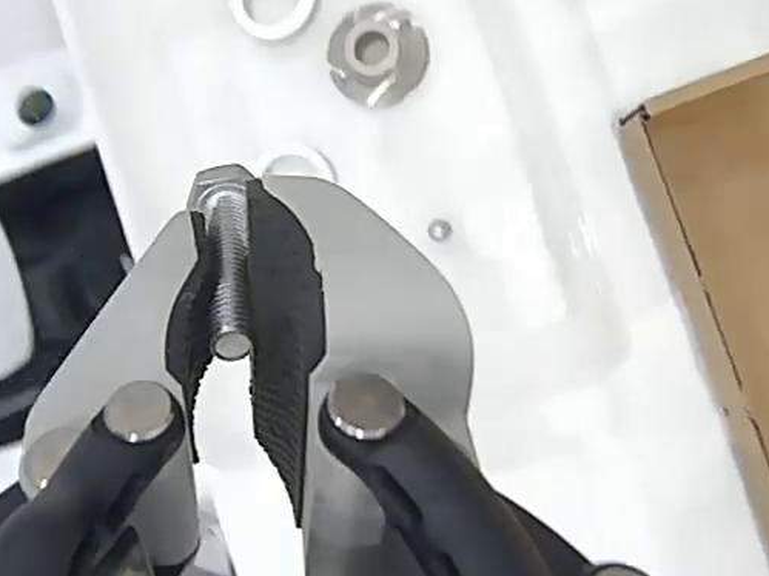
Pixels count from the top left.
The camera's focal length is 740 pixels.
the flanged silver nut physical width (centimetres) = 5.5
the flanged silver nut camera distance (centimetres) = 39.8
